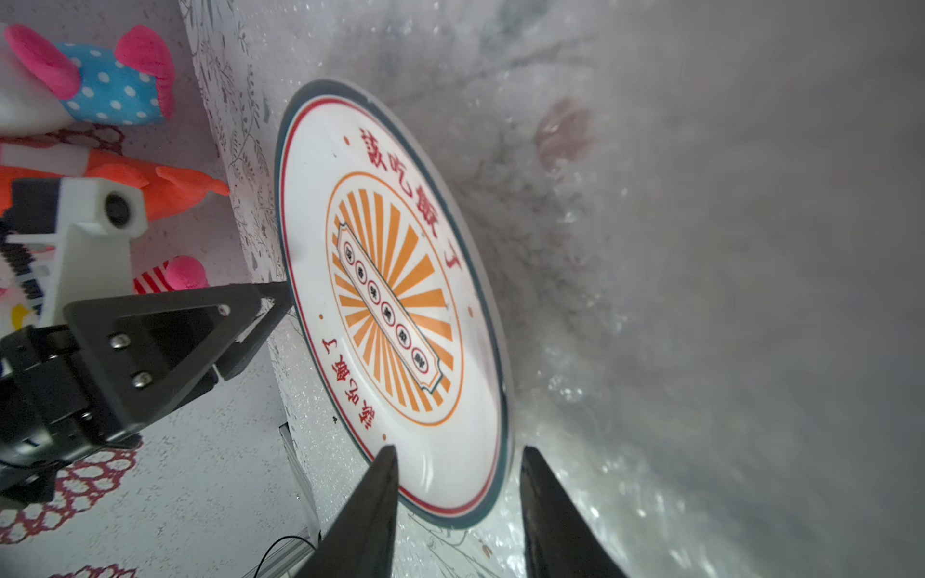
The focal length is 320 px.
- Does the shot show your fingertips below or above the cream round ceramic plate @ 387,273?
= Below.
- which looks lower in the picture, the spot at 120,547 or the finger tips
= The spot at 120,547.
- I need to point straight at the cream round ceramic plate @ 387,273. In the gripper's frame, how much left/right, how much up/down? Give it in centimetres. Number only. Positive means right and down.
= [-3.3, -2.8]
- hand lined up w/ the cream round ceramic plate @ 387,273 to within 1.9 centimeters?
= No.
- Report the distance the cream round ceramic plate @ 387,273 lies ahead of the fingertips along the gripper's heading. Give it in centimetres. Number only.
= 6.6
